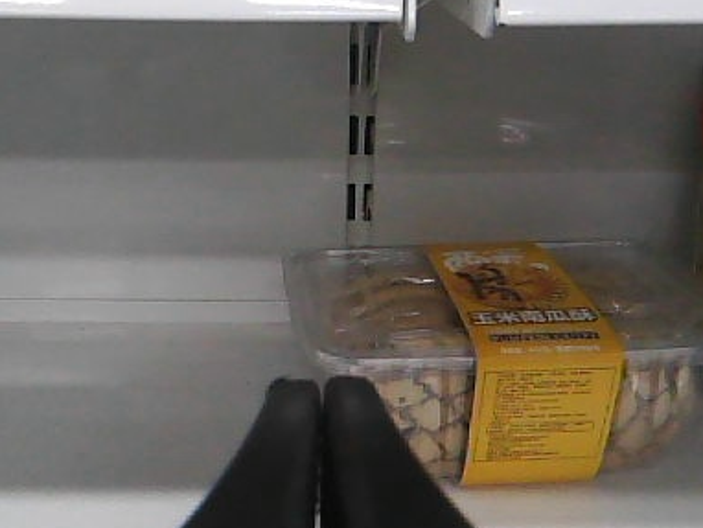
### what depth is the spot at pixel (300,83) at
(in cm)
I'd estimate 61.0 cm.

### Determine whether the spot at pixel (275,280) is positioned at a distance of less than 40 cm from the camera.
no

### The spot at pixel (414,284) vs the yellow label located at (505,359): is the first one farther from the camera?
yes

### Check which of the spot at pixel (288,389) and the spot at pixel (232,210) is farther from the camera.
The farther one is the spot at pixel (232,210).

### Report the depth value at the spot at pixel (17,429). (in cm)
About 54.0 cm from the camera.

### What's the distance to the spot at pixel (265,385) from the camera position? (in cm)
It's 59.1 cm away.

